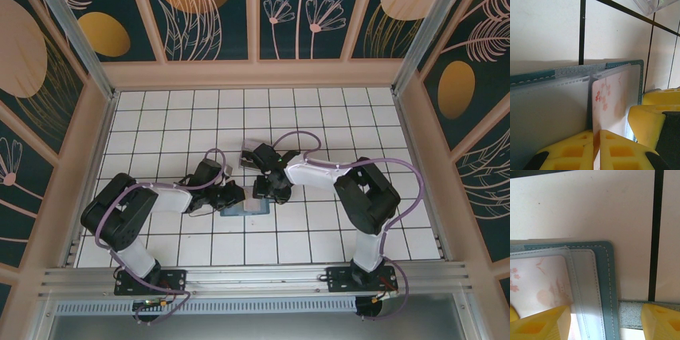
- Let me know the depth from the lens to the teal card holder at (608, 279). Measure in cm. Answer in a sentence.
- The distance between the lens and the teal card holder at (608, 279) is 8.9 cm.
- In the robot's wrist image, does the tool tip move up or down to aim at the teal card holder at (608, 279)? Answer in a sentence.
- In this camera frame, the fingers aim at the teal card holder at (608, 279) once they move up.
